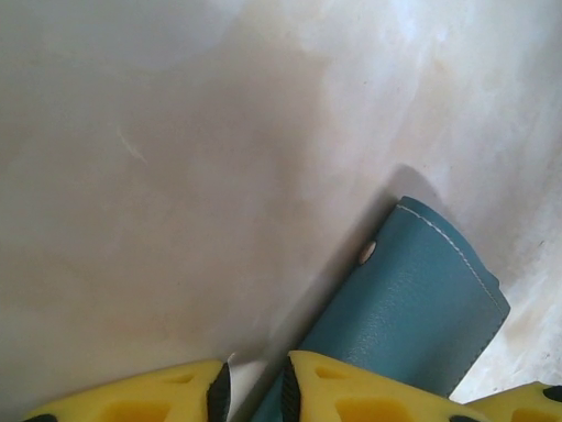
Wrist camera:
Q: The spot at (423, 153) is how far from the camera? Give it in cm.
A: 10.4
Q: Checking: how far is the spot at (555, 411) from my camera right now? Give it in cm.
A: 11.5
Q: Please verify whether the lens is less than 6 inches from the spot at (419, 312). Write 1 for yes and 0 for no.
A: 1
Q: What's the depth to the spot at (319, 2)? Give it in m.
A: 0.069
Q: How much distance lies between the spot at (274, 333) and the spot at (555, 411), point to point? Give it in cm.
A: 7.8
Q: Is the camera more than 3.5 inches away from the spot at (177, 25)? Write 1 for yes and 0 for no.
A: 0
